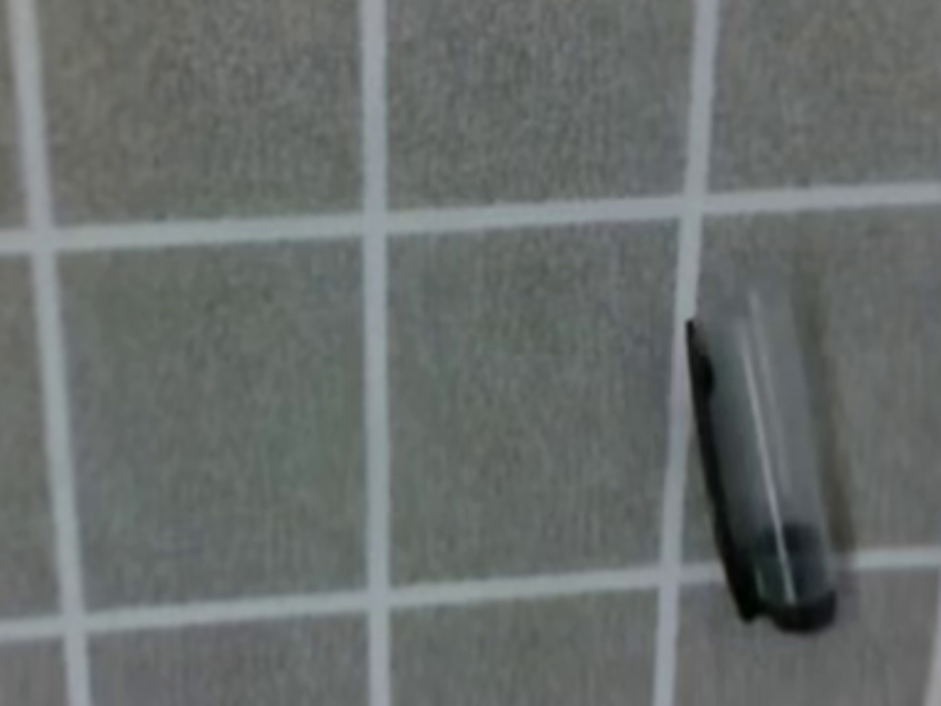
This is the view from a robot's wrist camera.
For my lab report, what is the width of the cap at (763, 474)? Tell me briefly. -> The true width of the cap at (763, 474) is 14 mm.
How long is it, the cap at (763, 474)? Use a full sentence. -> The actual length of the cap at (763, 474) is close to 43 mm.
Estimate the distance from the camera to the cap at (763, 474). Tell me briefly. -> The depth of the cap at (763, 474) is 186 mm.
